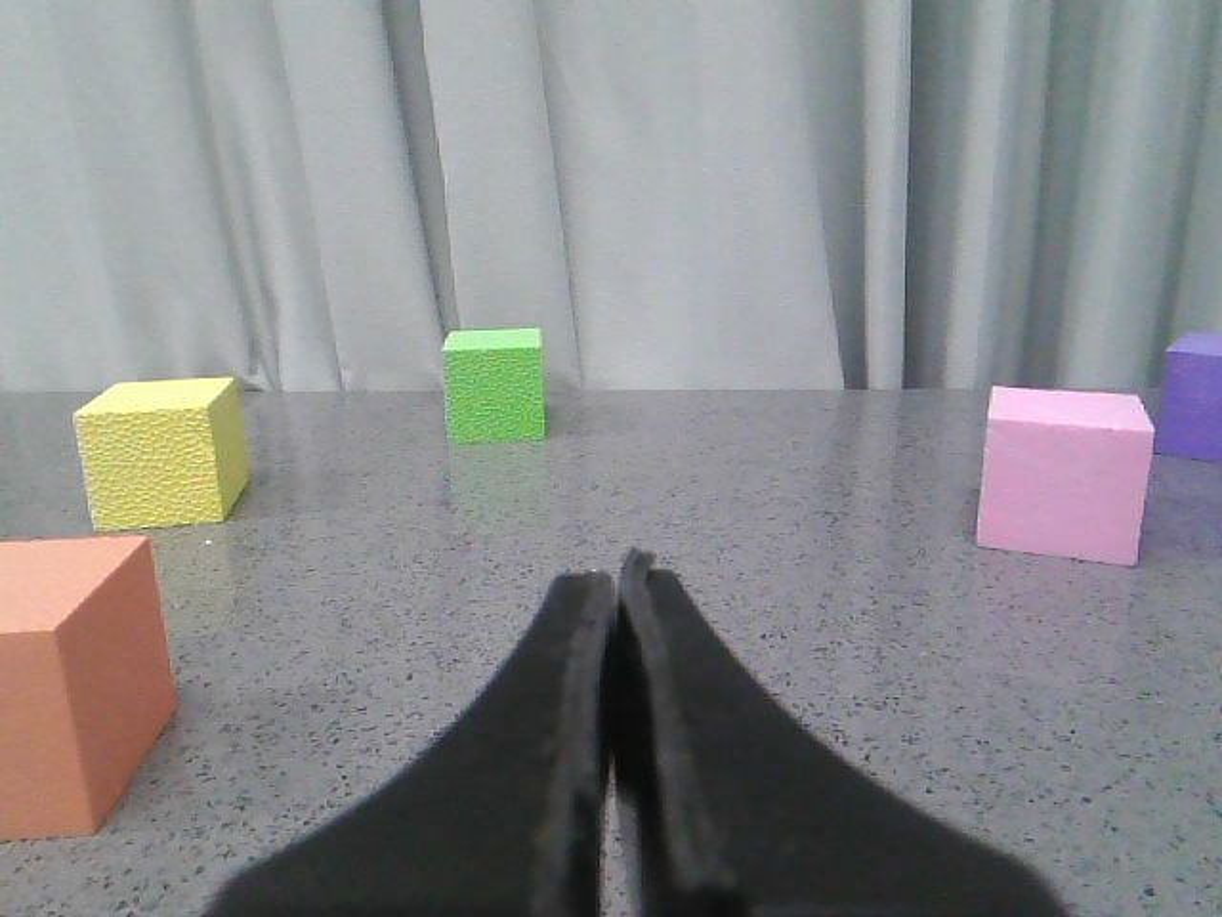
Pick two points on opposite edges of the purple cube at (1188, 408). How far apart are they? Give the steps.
True size ≈ 6.9 cm
Opposite edges: (1188, 335), (1188, 457)
Size in pixels = 457 − 335 = 122 px
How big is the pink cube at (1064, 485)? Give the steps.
True size ≈ 7.5 cm
Opposite edges: (1058, 554), (1074, 392)
Size in pixels = √((1074 − 1058)² + (554 − 392)²) = 163 px
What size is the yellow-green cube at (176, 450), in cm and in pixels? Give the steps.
True size ≈ 8.1 cm
Opposite edges: (82, 460), (246, 444)
Size in pixels = √((246 − 82)² + (460 − 444)²) = 165 px
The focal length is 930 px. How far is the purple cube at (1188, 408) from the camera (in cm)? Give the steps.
Distance from the camera = focal length × true size / size in pixels = 930 × 6.9 / 122 = 52.6 cm
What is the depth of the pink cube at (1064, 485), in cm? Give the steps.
Distance from the camera = focal length × true size / size in pixels = 930 × 7.5 / 163 = 42.8 cm
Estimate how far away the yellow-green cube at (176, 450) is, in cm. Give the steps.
Distance from the camera = focal length × true size / size in pixels = 930 × 8.1 / 165 = 45.7 cm
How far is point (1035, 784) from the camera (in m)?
0.264
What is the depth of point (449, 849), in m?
0.059
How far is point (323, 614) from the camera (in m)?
0.374
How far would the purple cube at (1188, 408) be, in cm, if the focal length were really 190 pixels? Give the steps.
Distance from the camera = focal length × true size / size in pixels = 190 × 6.9 / 122 = 10.7 cm
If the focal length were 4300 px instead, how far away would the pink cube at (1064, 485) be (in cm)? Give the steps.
Distance from the camera = focal length × true size / size in pixels = 4300 × 7.5 / 163 = 197.9 cm
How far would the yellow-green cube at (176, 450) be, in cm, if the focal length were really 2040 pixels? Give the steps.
Distance from the camera = focal length × true size / size in pixels = 2040 × 8.1 / 165 = 100.1 cm
